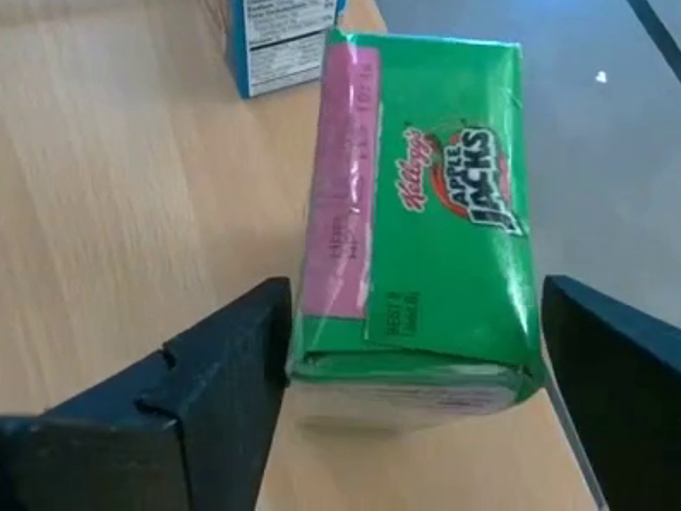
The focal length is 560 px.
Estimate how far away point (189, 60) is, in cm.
24.6
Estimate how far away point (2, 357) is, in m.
0.19
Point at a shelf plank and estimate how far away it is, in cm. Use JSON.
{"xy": [69, 151], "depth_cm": 22.1}
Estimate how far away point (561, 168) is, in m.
1.49
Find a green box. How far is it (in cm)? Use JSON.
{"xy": [429, 203], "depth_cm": 9.5}
